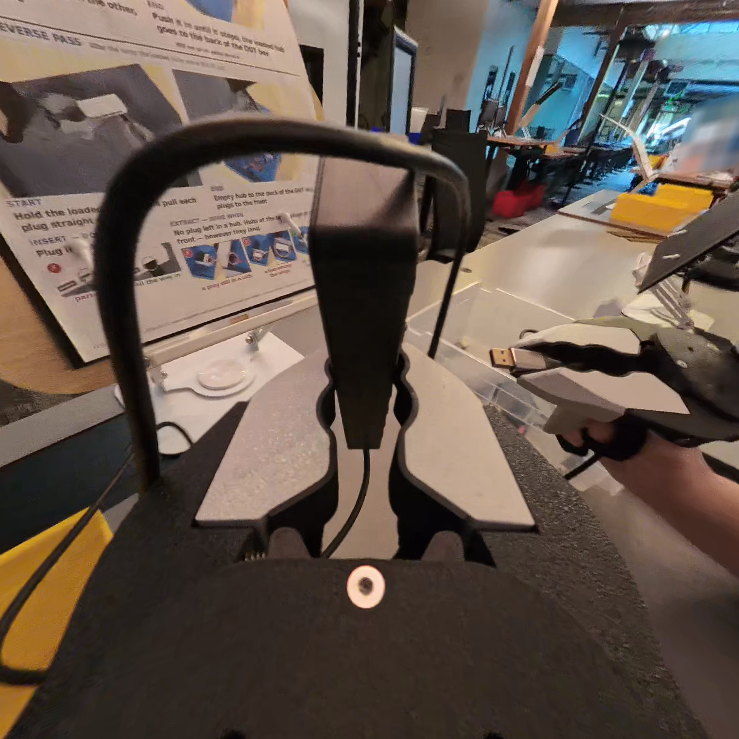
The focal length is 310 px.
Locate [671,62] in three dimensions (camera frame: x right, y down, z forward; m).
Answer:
(4.557, -4.632, 4.685)

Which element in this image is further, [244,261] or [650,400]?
[244,261]

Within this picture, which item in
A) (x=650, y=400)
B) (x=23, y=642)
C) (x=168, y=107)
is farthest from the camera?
(x=168, y=107)

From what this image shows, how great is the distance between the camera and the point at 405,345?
12.4 cm

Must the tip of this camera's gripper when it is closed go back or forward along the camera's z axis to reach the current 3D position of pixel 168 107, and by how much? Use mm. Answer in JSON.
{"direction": "forward", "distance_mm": 100}

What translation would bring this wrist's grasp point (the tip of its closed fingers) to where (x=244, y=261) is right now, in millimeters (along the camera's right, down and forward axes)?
(-122, -99, 163)

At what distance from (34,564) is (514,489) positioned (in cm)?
27.2

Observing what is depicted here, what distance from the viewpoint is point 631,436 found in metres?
0.193

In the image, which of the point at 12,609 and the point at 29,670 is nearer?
the point at 12,609

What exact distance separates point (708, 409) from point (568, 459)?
19.9 cm

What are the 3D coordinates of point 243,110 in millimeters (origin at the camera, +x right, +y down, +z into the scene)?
(-115, -236, 283)

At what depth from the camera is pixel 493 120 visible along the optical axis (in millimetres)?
4147

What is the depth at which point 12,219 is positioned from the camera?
198mm

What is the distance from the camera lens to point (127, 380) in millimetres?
65

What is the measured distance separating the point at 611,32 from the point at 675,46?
0.929 metres

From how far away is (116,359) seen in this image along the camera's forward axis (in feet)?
0.209

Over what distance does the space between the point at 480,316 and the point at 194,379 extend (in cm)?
47.0

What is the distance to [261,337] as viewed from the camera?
465mm

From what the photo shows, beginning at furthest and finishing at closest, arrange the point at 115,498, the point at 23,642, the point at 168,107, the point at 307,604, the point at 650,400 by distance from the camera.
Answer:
the point at 115,498
the point at 168,107
the point at 23,642
the point at 650,400
the point at 307,604

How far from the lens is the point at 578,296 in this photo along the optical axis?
863 millimetres

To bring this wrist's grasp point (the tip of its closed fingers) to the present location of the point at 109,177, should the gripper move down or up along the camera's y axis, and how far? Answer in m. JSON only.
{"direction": "up", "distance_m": 0.132}

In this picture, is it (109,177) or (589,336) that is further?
(109,177)

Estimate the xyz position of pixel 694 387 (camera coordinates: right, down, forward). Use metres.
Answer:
(0.193, 0.010, 0.184)

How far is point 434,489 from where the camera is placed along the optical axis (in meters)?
0.069

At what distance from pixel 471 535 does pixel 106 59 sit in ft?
1.168

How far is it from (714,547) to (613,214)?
191.3cm

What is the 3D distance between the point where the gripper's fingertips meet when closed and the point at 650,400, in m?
0.167
